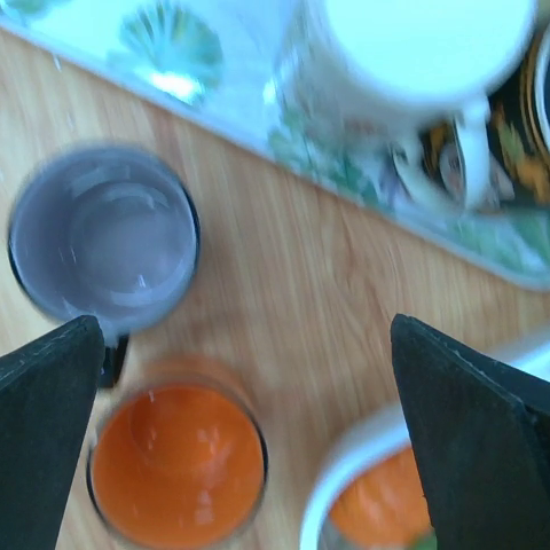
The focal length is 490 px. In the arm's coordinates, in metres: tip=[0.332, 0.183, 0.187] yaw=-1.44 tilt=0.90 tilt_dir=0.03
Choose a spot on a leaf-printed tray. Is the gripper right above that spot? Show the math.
Leaf-printed tray: pixel (185, 50)
Where the gripper would land: (211, 304)
Offset right in the image: about -0.015 m
Offset up in the image: about 0.159 m
Image right, in the arm's axes = (cos(yaw), sin(yaw)) = (cos(-1.44), sin(-1.44)) = (0.130, -0.991)
Image up, in the arm's axes = (-sin(yaw), cos(yaw)) = (0.991, 0.130)
Move = offset right * image right + offset up * image up = -0.015 * (0.130, -0.991) + 0.159 * (0.991, 0.130) = (0.156, 0.036) m
Goal = tip + move = (0.332, 0.183) + (0.156, 0.036) = (0.488, 0.219) m
Distance to move = sqrt(0.156^2 + 0.036^2) = 0.160 m
Lined up (within 0.02 m)? 0.160 >= 0.02, so no
